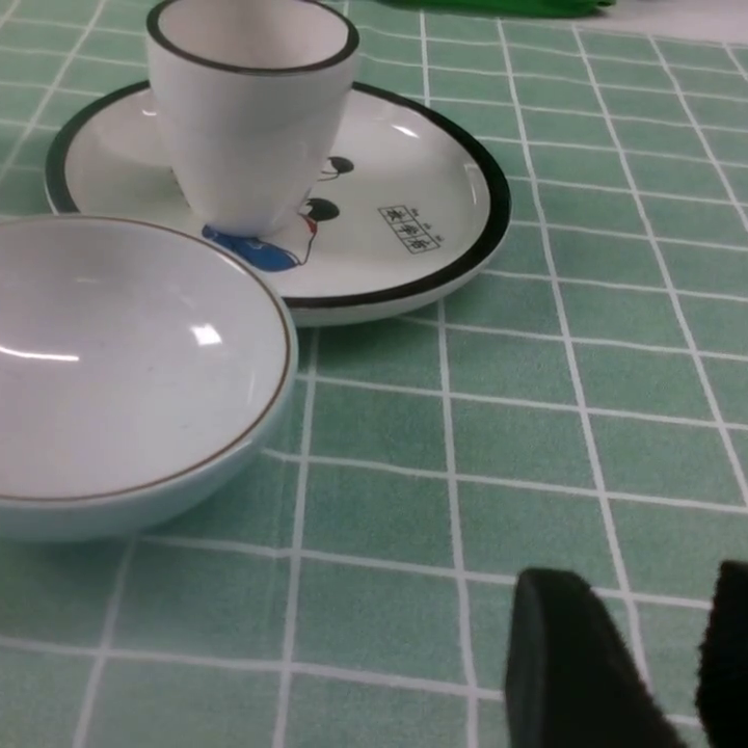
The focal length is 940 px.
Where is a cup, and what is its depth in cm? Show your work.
Location: (258, 37)
Edges: (157, 118), (341, 118)
Span in pixels = 341 - 157 = 184 px
Physical span: about 6.8 cm
Distance from the camera = focal length * physical span / span in pixels = 940 * 6.8 / 184 = 34.7 cm
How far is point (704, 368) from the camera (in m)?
0.354
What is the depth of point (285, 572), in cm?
26.9
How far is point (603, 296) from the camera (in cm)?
38.2
